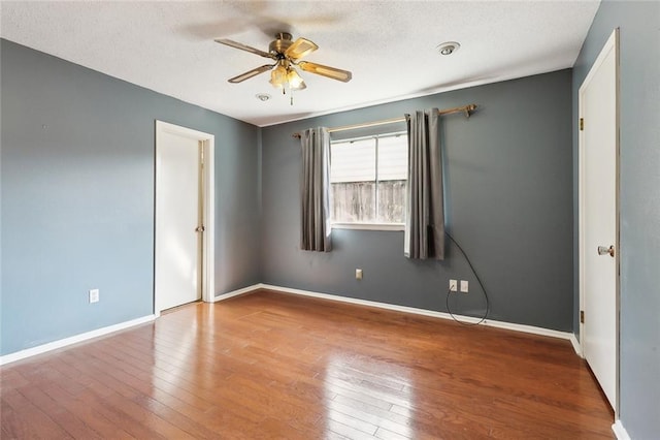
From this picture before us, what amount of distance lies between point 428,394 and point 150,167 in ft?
11.0

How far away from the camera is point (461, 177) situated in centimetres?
334

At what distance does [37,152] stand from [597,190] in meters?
4.20

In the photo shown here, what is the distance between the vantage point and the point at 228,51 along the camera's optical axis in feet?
8.45

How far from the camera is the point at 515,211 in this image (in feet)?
10.1

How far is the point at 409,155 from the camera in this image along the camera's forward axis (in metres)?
3.50

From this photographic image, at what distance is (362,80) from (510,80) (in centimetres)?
145

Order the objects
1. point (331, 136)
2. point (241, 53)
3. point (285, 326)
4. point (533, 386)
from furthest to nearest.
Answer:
point (331, 136), point (285, 326), point (241, 53), point (533, 386)

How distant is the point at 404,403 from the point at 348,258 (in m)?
2.26

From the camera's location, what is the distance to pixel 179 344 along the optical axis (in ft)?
9.02

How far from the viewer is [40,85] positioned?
2.59 m

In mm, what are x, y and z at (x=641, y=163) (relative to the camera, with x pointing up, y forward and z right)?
(247, 1381, 1373)

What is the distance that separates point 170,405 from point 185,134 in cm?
301

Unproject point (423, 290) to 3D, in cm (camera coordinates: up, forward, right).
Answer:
(-80, 354, 105)

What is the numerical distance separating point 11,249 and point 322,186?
9.63ft

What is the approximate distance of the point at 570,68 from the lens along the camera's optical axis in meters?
2.83

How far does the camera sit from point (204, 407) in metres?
1.84

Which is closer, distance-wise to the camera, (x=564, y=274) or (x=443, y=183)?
(x=564, y=274)

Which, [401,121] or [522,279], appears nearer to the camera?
[522,279]

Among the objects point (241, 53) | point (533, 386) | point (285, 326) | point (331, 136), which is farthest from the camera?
point (331, 136)

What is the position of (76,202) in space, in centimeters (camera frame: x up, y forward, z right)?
(15, 281, -226)

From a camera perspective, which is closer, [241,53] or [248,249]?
[241,53]

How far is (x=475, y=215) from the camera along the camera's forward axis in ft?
10.7
